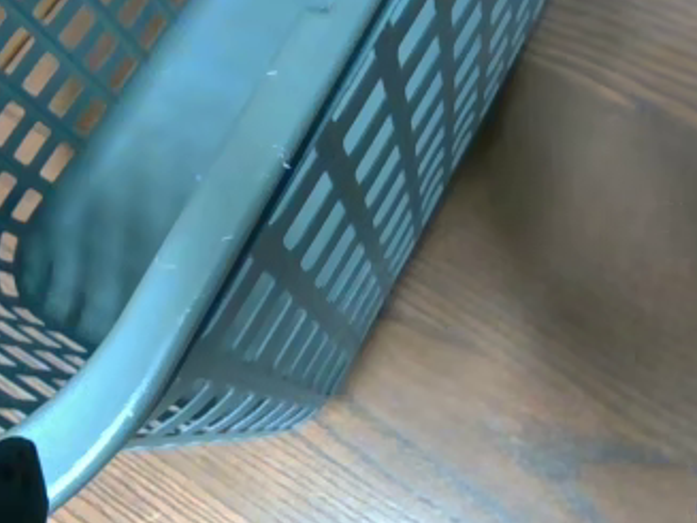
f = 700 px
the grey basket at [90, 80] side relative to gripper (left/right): left
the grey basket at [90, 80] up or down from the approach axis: down
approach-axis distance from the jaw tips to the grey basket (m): 0.369
